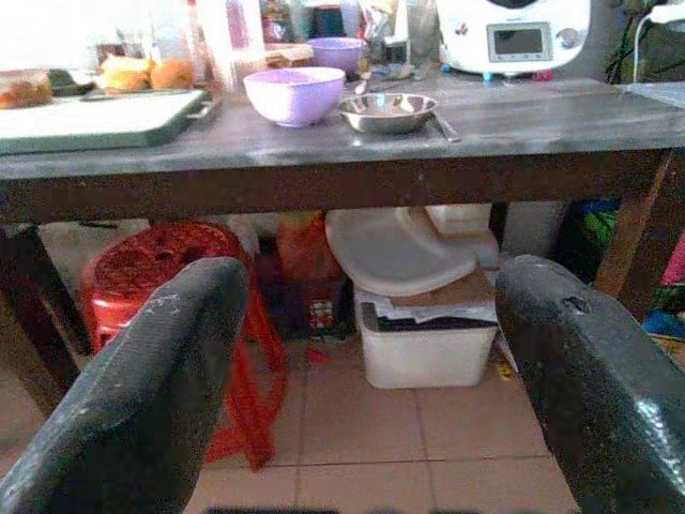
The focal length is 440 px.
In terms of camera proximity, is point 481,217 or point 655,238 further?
point 481,217

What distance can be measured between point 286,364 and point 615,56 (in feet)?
3.754

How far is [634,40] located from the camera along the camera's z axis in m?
0.958

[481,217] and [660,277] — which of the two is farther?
[481,217]

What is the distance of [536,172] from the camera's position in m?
0.524

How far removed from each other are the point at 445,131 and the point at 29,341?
73.0 centimetres

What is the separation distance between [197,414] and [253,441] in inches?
35.23

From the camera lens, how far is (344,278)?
1.137 meters

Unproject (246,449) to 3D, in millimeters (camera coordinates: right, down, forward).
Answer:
(-199, 388, 876)

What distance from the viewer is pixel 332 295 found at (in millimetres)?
1162

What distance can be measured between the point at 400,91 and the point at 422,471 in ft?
2.513

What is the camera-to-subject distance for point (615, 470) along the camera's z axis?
61mm

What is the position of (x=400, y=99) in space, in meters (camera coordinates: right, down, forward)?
(0.078, -0.222, 0.613)

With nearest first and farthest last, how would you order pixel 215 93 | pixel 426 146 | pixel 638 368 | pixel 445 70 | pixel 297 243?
pixel 638 368 < pixel 426 146 < pixel 215 93 < pixel 445 70 < pixel 297 243

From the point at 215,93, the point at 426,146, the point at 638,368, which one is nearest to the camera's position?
the point at 638,368

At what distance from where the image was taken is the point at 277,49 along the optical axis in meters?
0.824

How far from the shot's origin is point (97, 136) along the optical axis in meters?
0.533

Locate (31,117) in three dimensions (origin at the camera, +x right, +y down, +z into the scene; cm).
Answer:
(-46.0, -20.5, 63.5)

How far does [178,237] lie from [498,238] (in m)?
0.916

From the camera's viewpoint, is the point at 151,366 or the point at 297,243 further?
the point at 297,243

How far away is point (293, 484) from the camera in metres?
0.904

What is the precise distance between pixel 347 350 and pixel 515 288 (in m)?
1.148

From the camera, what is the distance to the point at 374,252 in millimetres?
1080
